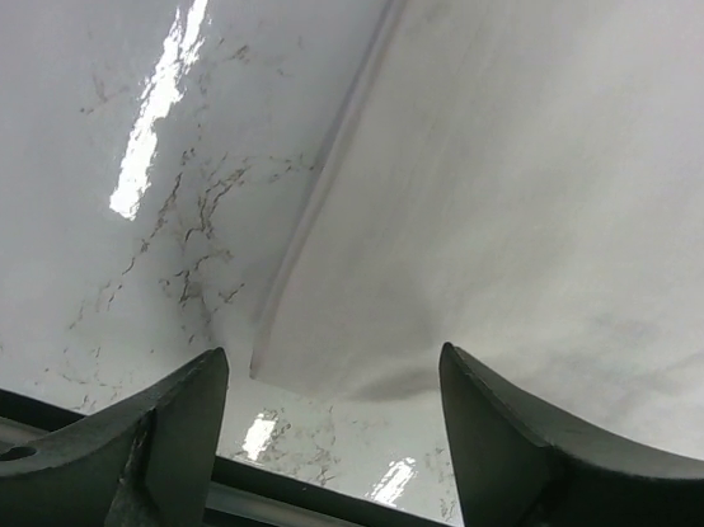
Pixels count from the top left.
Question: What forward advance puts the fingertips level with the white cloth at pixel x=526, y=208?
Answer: Approx. 3.2 centimeters.

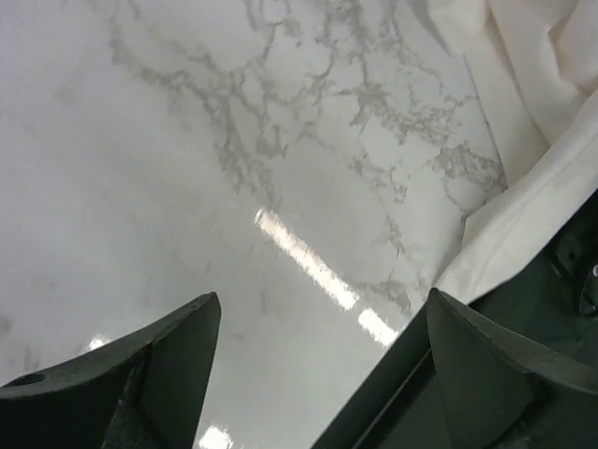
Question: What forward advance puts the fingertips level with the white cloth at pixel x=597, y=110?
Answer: Approx. 13.9 centimeters.

